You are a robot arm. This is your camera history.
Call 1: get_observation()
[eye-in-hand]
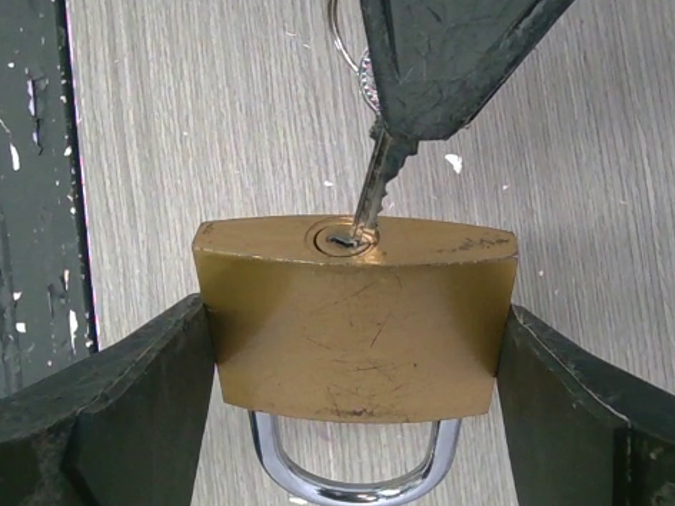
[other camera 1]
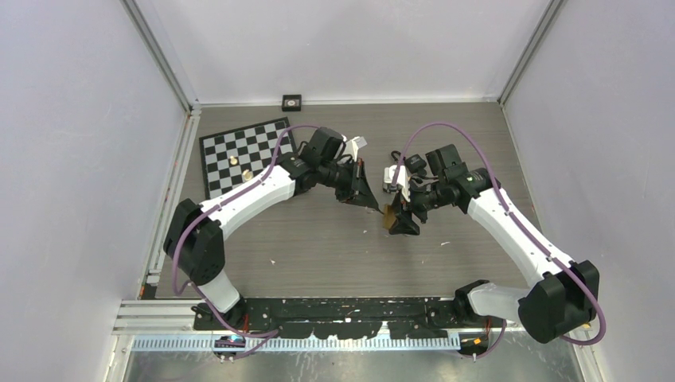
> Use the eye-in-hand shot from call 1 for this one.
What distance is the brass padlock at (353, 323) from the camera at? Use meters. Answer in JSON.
{"result_m": 0.131}
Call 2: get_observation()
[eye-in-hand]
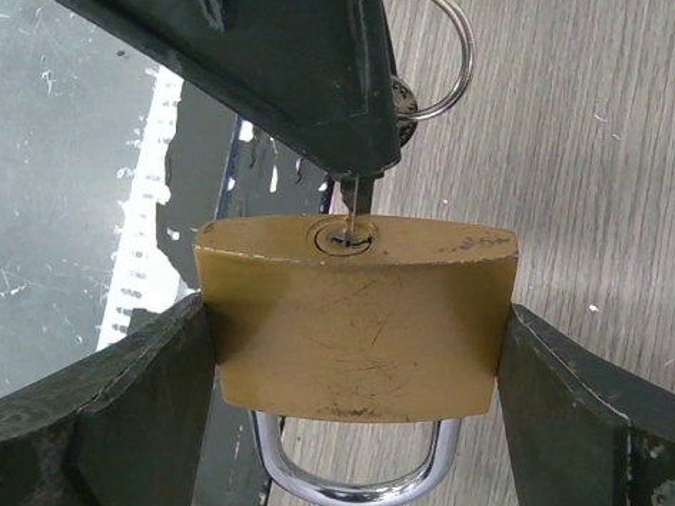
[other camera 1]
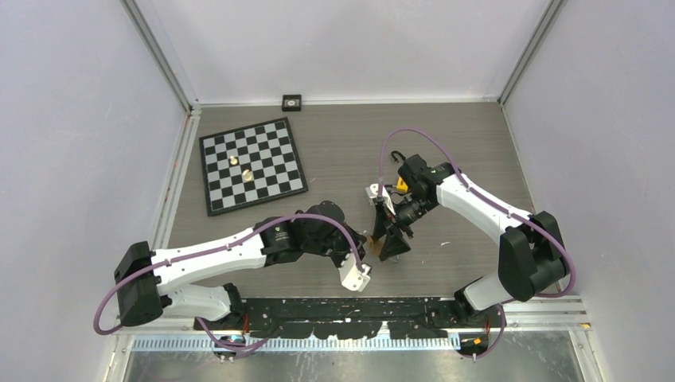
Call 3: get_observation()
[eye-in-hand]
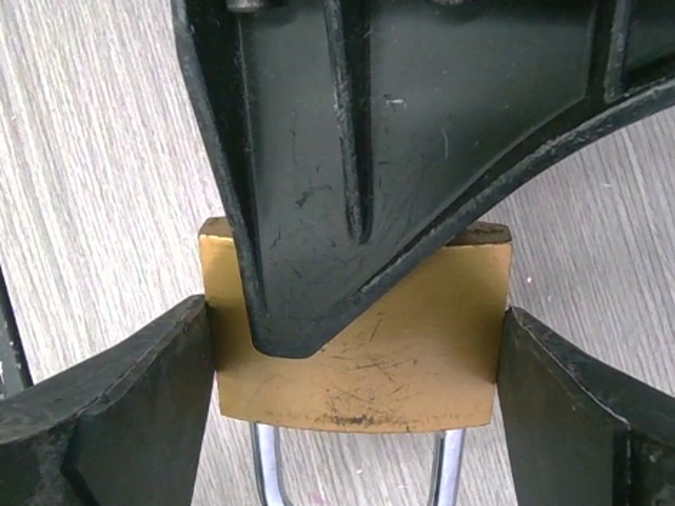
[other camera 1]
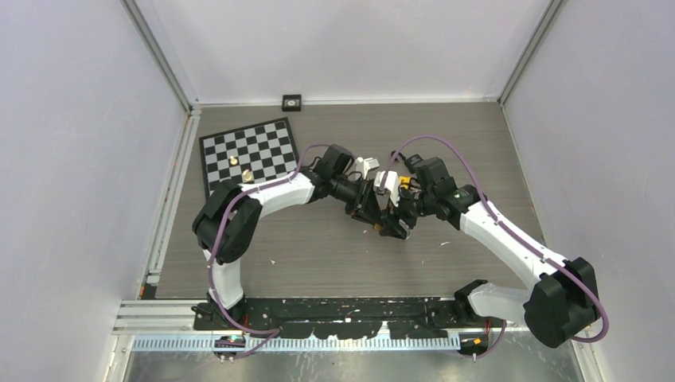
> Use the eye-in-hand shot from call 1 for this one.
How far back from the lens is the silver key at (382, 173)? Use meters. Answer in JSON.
{"result_m": 0.120}
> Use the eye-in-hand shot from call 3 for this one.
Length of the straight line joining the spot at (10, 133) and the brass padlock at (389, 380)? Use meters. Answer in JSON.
{"result_m": 0.232}
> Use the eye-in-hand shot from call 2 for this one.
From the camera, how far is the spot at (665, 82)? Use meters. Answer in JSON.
{"result_m": 0.238}
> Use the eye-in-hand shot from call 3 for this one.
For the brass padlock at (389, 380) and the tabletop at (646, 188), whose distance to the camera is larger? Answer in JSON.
{"result": "tabletop"}
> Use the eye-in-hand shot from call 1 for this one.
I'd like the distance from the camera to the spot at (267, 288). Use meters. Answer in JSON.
{"result_m": 0.128}
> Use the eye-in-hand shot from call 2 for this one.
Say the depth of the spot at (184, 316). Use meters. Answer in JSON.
{"result_m": 0.131}
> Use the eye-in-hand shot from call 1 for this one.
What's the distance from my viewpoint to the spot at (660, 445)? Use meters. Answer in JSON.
{"result_m": 0.067}
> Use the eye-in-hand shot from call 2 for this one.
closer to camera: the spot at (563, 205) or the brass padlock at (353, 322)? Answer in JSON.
{"result": "brass padlock at (353, 322)"}
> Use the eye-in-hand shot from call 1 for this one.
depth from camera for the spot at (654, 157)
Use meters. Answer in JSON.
{"result_m": 0.287}
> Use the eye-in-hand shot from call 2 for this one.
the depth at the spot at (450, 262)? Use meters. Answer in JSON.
{"result_m": 0.123}
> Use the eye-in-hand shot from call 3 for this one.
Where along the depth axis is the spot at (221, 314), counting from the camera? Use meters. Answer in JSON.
{"result_m": 0.138}
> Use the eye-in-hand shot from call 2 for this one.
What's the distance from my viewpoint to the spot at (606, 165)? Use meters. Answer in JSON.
{"result_m": 0.245}
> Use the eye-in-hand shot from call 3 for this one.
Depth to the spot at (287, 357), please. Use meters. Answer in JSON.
{"result_m": 0.133}
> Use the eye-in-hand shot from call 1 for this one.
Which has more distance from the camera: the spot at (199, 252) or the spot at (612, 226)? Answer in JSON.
{"result": "spot at (612, 226)"}
